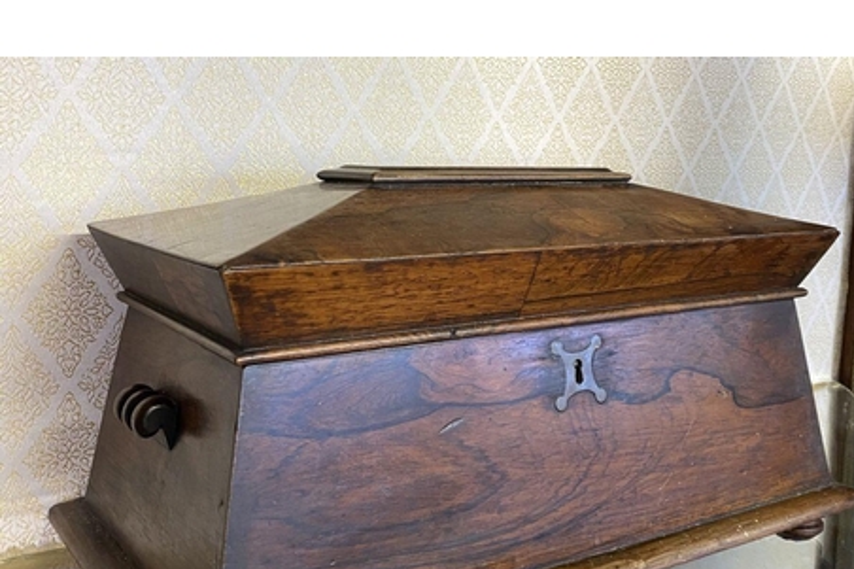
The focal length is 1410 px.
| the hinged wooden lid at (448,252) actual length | 330 millimetres. |
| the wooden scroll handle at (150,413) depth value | 625 millimetres. |
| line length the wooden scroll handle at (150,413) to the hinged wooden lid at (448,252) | 151 millimetres. |
